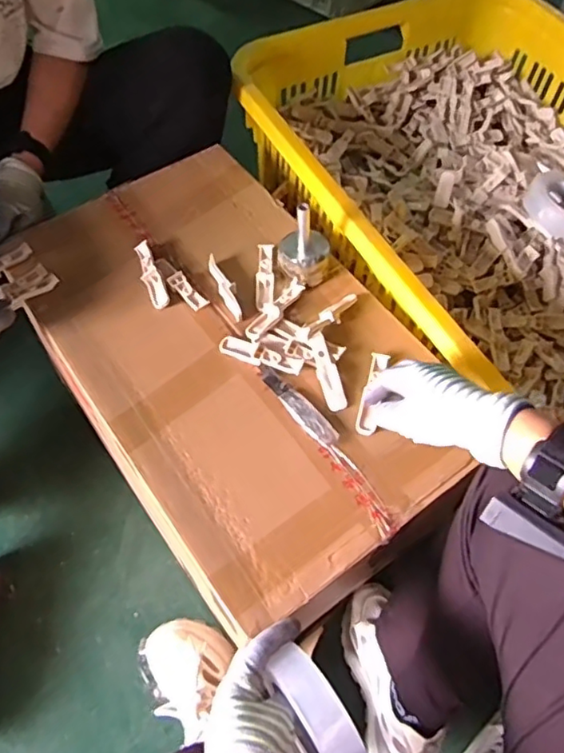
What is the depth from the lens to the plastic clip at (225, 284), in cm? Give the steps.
Edges: (211, 254), (241, 321)
Physical size parallel to the image plane ~ 9.0 cm
Size in the image = sqrt((241 - 211)**2 + (321 - 254)**2) = 73 px
Focal length ~ 590 px
Distance = focal length * physical size / size in the image = 590 * 9.0 / 73 = 72.7 cm
